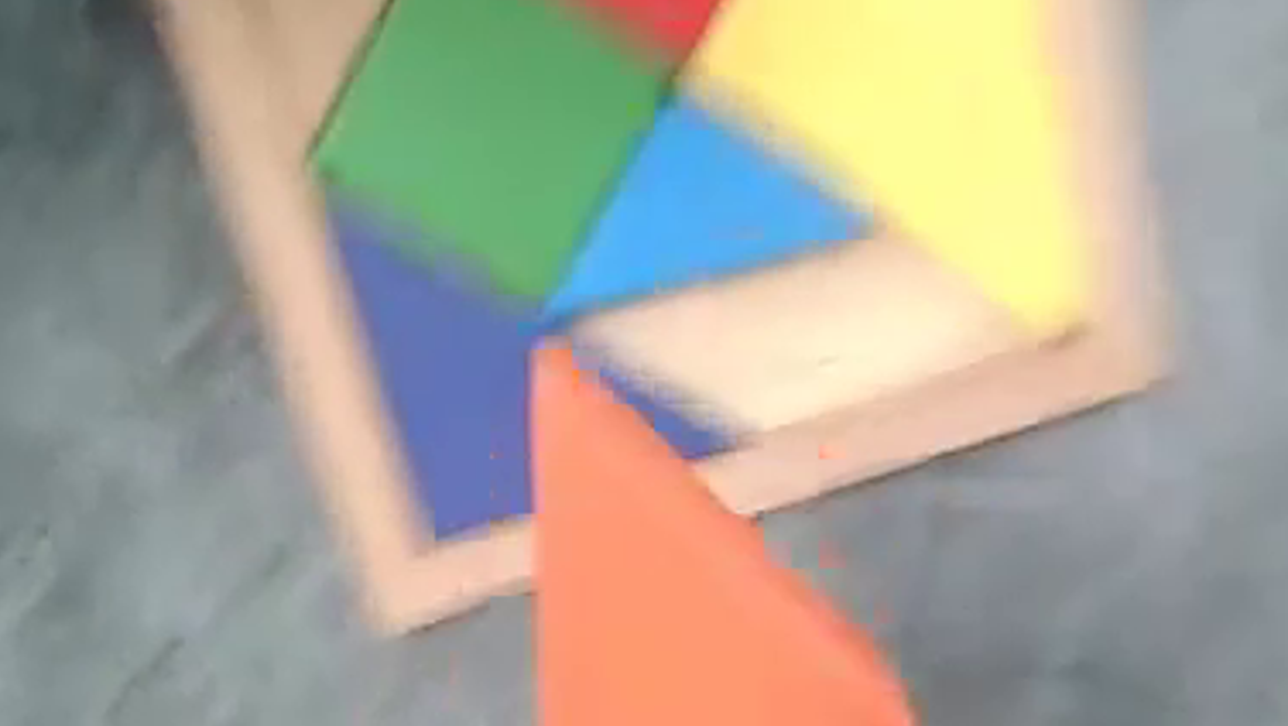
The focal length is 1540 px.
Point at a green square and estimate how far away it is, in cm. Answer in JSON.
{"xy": [484, 124], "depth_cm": 20.4}
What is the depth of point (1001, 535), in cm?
24.6
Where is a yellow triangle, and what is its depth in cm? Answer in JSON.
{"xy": [882, 35], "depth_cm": 21.2}
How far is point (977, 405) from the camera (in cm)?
23.1
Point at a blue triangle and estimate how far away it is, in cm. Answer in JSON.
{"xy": [707, 207], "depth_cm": 21.4}
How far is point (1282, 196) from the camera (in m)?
0.244
